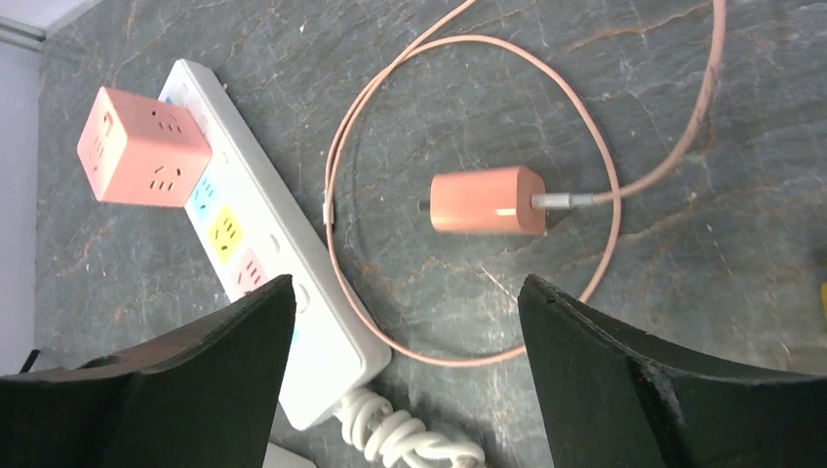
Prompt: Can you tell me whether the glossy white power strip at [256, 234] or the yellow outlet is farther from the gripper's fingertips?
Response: the yellow outlet

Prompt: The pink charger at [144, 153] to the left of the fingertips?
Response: yes

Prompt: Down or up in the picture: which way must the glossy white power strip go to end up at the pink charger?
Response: up

